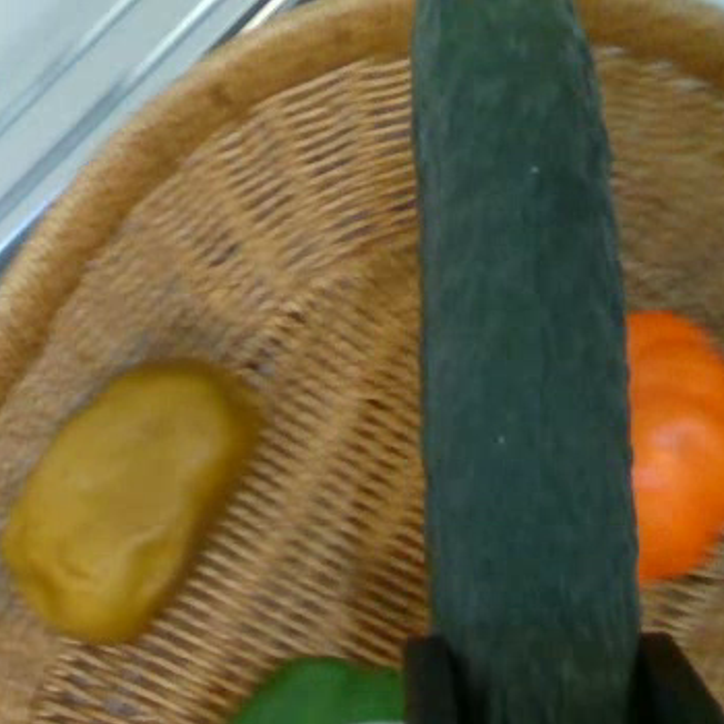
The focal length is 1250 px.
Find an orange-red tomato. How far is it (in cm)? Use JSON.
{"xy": [687, 443], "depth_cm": 31.6}
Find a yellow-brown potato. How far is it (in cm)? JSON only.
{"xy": [125, 501], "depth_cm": 35.7}
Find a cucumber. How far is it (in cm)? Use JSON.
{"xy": [528, 408], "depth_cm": 16.8}
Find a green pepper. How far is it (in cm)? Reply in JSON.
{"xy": [307, 716], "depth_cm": 34.4}
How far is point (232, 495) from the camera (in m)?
0.404
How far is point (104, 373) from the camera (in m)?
0.402
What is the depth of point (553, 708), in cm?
15.8
